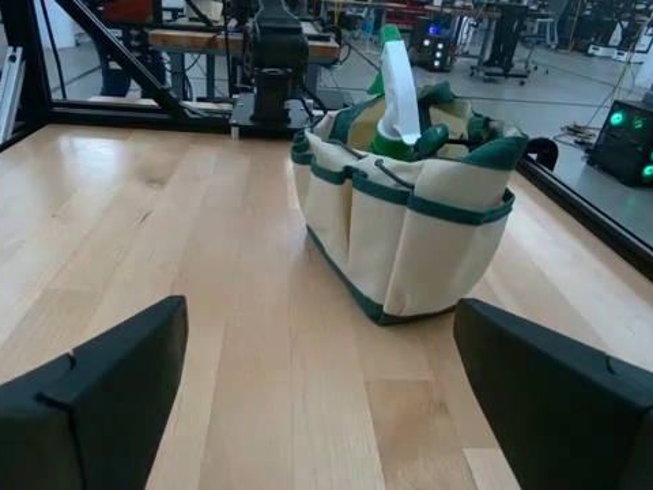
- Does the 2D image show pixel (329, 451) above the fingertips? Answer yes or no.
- no
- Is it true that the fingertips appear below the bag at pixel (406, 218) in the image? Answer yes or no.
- yes
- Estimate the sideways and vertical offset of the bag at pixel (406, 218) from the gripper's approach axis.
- right by 66 millimetres; down by 27 millimetres
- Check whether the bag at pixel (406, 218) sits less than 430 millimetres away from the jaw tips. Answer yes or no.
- yes
